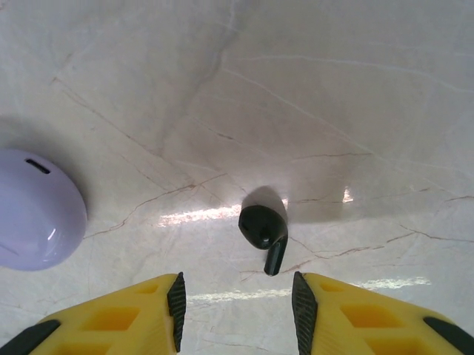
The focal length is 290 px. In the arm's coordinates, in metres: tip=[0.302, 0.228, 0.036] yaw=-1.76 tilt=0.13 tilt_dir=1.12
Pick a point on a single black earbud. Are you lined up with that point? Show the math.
Single black earbud: at (264, 230)
Where the gripper would land: (245, 240)
Error right in the picture: about 0.008 m
Error up in the picture: about 0.012 m
Picture right, in the arm's axes = (cos(yaw), sin(yaw)) = (cos(-1.76), sin(-1.76)) = (-0.188, -0.982)
Picture up, in the arm's axes = (-sin(yaw), cos(yaw)) = (0.982, -0.188)
Move = error right * picture right + error up * picture up = 0.008 * (-0.188, -0.982) + 0.012 * (0.982, -0.188) = (0.010, -0.010) m
Goal = tip + move = (0.302, 0.228) + (0.010, -0.010) = (0.312, 0.218) m
Length of the move = sqrt(0.010^2 + (-0.010)^2) = 0.014 m
Lined up (within 0.02 m)? 0.014 < 0.02, so yes
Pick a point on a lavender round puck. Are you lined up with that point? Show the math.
Lavender round puck: at (33, 211)
Where the gripper would land: (245, 240)
Error right in the picture: about -0.071 m
Error up in the picture: about 0.020 m
Picture right, in the arm's axes = (cos(yaw), sin(yaw)) = (cos(-1.76), sin(-1.76)) = (-0.188, -0.982)
Picture up, in the arm's axes = (-sin(yaw), cos(yaw)) = (0.982, -0.188)
Move = error right * picture right + error up * picture up = -0.071 * (-0.188, -0.982) + 0.020 * (0.982, -0.188) = (0.033, 0.066) m
Goal = tip + move = (0.302, 0.228) + (0.033, 0.066) = (0.335, 0.294) m
Length of the move = sqrt(0.033^2 + 0.066^2) = 0.074 m
Lined up (within 0.02 m)? 0.074 >= 0.02, so no
